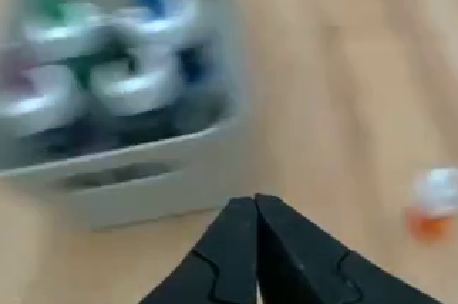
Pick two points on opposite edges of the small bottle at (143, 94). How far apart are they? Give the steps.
Physical span ~ 3.7 cm
Endpoints: (102, 105), (184, 85)
Span in the image = sqrt((184 - 102)**2 + (105 - 85)**2) = 84 px
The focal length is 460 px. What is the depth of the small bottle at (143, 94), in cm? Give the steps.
Depth = focal length * physical span / span in the image = 460 * 3.7 / 84 = 20.3 cm
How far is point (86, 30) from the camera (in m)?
0.214
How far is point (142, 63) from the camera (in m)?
0.197
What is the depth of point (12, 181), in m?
0.201
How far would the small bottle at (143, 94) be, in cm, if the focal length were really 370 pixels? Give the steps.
Depth = focal length * physical span / span in the image = 370 * 3.7 / 84 = 16.3 cm
